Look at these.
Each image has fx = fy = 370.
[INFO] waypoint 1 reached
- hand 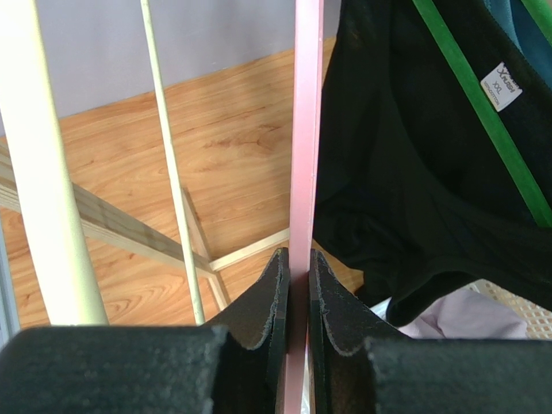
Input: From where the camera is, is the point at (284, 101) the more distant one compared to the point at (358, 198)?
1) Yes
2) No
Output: 1
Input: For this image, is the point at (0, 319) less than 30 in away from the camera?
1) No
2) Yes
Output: 2
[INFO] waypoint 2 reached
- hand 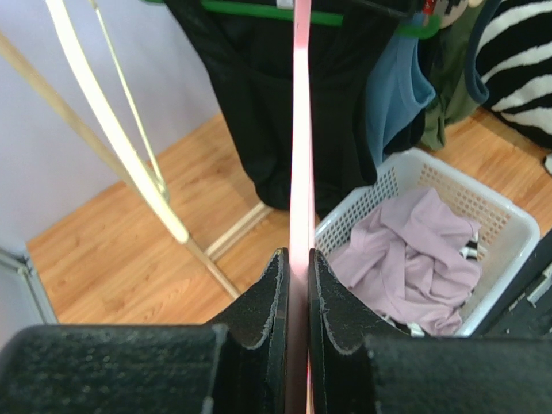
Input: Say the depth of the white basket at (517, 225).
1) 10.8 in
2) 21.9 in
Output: 2
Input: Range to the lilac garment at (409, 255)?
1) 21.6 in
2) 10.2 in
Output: 1
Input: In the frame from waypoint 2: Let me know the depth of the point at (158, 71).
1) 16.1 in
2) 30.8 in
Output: 2
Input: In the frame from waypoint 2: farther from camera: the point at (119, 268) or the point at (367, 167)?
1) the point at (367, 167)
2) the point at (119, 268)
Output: 2
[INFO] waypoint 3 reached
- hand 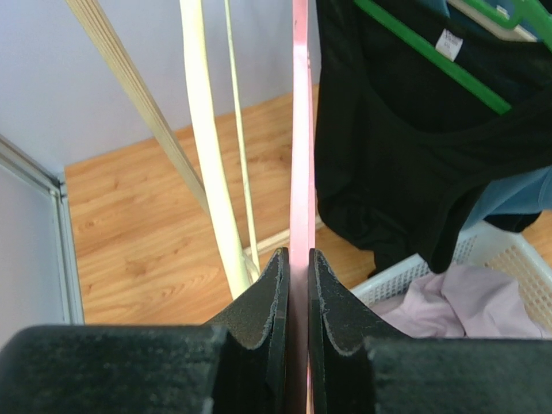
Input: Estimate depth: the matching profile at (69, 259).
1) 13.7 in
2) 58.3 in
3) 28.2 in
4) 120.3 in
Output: 3
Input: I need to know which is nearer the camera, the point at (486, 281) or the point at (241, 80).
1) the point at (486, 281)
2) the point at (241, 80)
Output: 1
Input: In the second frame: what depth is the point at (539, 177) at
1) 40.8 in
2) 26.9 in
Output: 2
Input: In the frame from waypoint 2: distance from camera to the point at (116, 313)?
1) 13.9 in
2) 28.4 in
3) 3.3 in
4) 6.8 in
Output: 2
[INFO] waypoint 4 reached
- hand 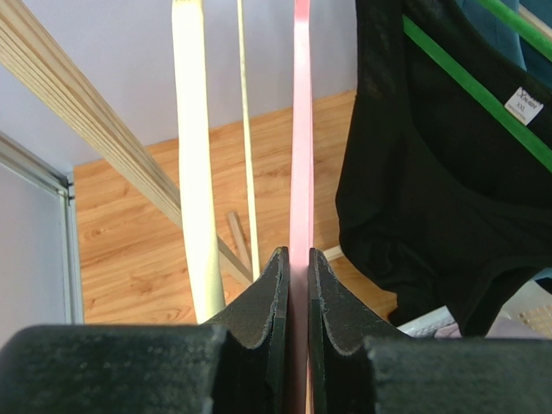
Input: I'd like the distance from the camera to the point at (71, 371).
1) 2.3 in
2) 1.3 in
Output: 2
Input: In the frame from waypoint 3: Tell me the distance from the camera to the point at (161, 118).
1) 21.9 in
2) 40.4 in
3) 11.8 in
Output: 3
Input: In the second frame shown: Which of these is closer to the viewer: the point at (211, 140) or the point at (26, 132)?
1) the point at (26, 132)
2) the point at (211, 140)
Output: 1
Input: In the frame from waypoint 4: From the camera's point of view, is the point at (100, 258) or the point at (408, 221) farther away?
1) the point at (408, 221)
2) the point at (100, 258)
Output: 2
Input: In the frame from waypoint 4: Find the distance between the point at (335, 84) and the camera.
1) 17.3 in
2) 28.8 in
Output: 2
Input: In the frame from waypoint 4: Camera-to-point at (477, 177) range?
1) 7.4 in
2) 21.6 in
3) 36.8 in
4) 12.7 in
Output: 4
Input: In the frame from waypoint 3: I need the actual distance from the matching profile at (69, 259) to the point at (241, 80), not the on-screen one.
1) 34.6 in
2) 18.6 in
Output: 2
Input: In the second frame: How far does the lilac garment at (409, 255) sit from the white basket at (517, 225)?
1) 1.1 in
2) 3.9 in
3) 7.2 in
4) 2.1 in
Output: 3
